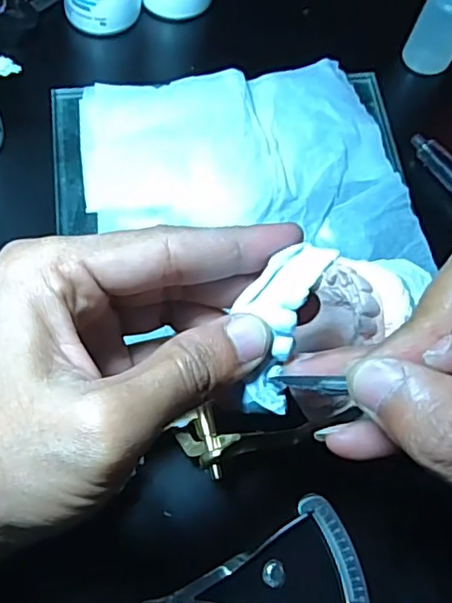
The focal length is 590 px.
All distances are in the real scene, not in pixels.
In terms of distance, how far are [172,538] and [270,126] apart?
0.23 meters

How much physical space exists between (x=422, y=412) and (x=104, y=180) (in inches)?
9.04

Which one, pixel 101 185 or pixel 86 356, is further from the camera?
pixel 101 185

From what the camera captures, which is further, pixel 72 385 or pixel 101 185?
pixel 101 185

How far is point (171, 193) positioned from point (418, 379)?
20.1cm

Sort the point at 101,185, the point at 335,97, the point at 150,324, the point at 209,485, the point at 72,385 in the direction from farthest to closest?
the point at 335,97, the point at 101,185, the point at 209,485, the point at 150,324, the point at 72,385

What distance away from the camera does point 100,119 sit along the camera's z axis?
1.164 feet

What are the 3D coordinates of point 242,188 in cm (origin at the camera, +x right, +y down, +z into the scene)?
(0.6, -5.8, 33.6)

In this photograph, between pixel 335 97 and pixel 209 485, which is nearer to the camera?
pixel 209 485

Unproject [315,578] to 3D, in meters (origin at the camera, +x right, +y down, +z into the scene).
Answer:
(0.040, 0.127, 0.267)

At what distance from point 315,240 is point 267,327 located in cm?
16.5

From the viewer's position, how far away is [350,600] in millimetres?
264

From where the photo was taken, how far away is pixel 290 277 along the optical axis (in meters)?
0.19

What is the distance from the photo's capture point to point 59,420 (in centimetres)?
15.0

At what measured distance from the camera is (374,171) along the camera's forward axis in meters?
0.37

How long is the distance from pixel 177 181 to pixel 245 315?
165 millimetres

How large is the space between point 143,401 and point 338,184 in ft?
0.76

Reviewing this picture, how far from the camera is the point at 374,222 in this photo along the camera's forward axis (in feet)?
1.12

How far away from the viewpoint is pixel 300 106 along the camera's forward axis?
1.232ft

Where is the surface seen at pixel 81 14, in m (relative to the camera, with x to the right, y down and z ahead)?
(-0.097, -0.181, 0.399)

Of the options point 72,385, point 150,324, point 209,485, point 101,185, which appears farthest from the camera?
point 101,185

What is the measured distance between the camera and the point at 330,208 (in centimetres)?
35.2

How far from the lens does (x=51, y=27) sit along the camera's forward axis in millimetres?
418
